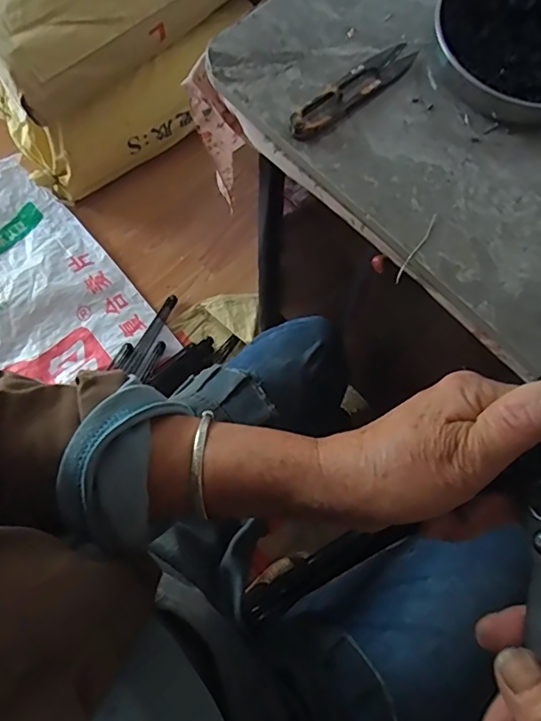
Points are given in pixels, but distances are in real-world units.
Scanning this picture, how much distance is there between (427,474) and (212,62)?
34.3 cm

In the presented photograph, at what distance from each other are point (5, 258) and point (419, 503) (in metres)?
1.231

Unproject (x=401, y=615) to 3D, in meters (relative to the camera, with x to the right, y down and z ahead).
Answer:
(0.119, 0.231, 0.480)

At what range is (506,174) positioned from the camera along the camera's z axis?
0.376 meters

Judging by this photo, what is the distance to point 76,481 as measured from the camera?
243mm

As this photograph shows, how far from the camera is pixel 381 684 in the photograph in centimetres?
43.3

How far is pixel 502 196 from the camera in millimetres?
371

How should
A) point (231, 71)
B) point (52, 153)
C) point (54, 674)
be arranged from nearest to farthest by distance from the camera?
point (54, 674) < point (231, 71) < point (52, 153)

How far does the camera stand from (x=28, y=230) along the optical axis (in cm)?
124.8

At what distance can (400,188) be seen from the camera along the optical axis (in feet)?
1.209

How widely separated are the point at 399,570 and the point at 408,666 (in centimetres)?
9.3

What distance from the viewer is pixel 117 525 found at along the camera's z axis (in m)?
0.248

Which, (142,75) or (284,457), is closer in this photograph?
(284,457)

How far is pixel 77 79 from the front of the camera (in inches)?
40.30

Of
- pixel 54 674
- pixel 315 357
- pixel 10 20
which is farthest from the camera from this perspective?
pixel 10 20

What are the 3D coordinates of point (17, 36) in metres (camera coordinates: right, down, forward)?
(-0.460, -0.587, 0.962)

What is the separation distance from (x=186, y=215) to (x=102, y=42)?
0.378 m

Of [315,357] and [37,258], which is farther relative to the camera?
[37,258]

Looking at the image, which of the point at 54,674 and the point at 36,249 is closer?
the point at 54,674

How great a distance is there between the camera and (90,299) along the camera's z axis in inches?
46.44

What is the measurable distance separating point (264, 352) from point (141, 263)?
0.736m

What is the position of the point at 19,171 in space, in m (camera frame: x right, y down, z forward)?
(-0.596, -0.449, 1.257)

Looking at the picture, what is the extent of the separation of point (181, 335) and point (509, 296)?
2.906ft
